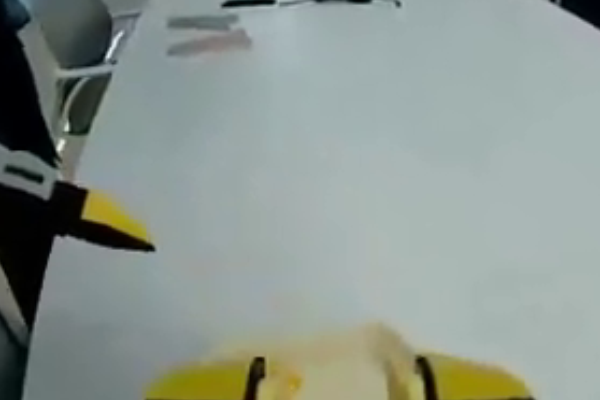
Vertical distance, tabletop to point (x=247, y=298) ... 0 millimetres
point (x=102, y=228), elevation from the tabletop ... 119 millimetres
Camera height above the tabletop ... 300 millimetres
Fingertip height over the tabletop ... 181 millimetres
